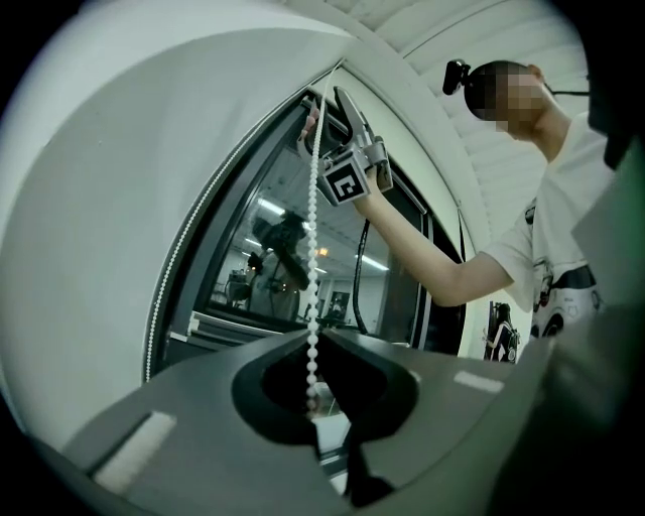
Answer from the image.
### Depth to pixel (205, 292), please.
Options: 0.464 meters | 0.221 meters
0.221 meters

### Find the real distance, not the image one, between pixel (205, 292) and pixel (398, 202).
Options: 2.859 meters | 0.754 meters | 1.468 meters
0.754 meters

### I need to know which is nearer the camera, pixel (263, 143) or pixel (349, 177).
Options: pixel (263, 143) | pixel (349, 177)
pixel (349, 177)

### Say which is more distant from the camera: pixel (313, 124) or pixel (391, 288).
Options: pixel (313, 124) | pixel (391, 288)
pixel (391, 288)

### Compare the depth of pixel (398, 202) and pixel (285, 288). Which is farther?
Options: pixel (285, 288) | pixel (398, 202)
pixel (398, 202)

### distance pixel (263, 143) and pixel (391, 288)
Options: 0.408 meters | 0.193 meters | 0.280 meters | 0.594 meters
0.594 meters

